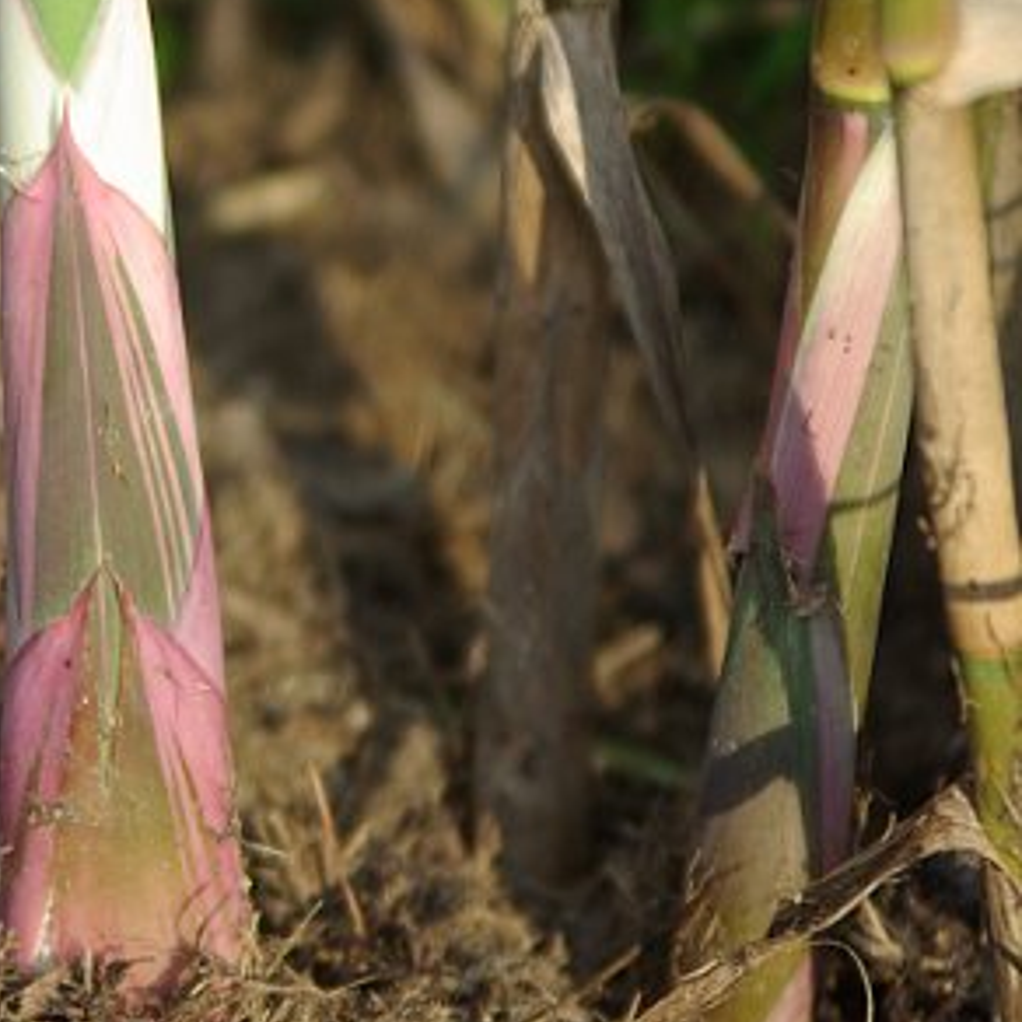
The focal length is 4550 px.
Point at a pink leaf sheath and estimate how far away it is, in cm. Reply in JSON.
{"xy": [106, 607], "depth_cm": 60.9}
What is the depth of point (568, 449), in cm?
65.7
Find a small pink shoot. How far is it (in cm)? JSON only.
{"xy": [71, 166], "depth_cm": 59.3}
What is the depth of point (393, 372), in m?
0.838
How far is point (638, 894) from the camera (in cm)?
67.6
